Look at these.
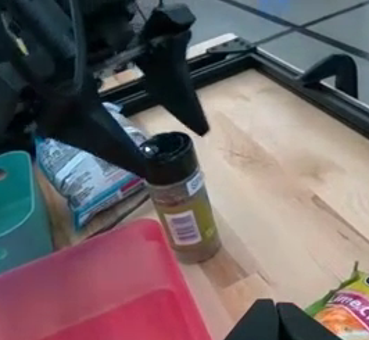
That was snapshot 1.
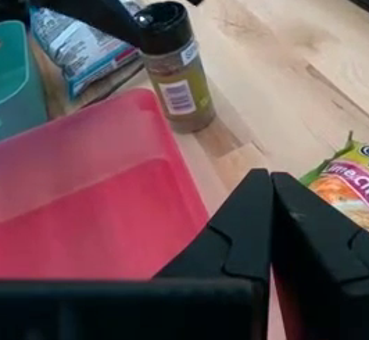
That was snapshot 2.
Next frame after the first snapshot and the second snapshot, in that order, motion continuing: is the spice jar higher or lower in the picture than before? higher
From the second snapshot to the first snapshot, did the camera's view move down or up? up
